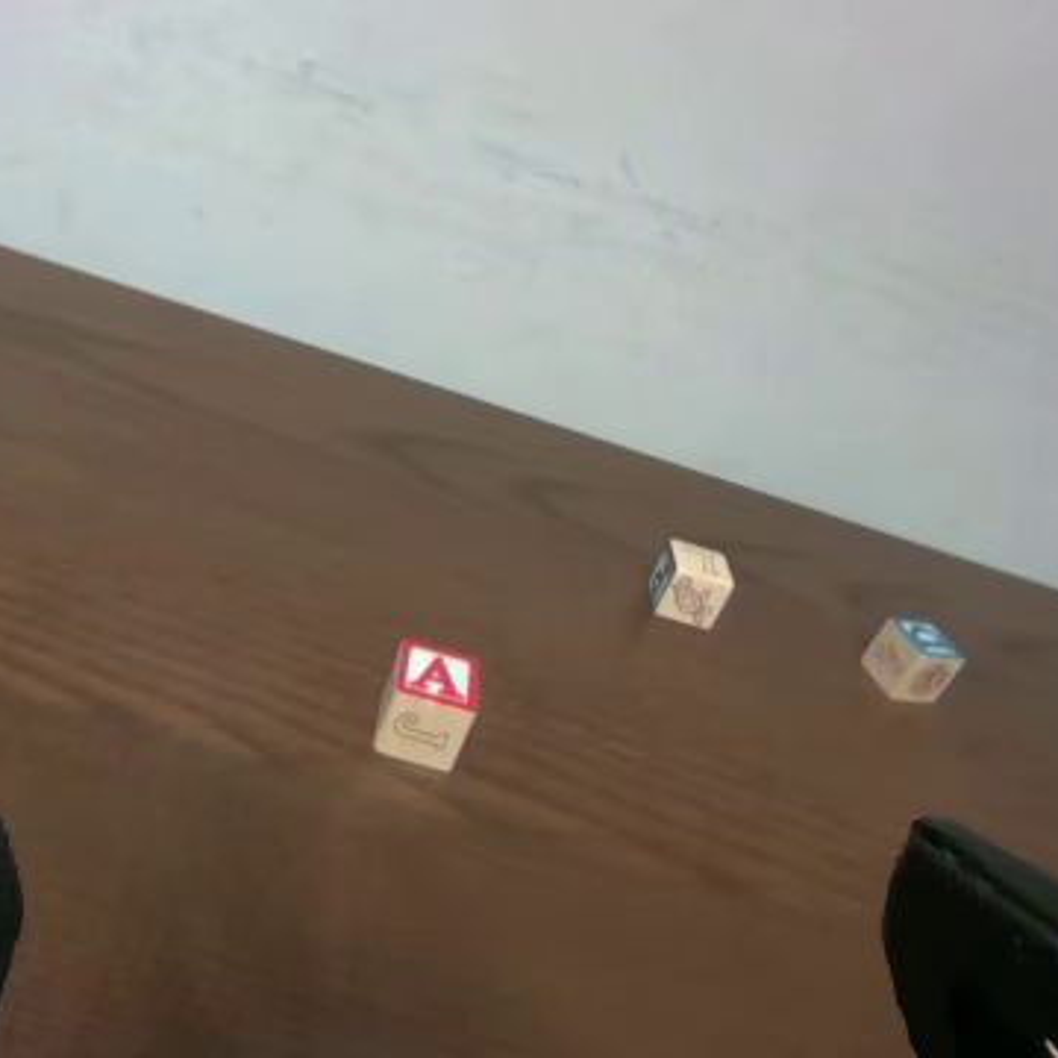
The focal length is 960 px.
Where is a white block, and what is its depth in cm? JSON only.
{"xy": [912, 659], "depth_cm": 46.4}
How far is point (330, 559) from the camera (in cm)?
42.4
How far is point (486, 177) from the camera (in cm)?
58.5
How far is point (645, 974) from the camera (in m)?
0.296
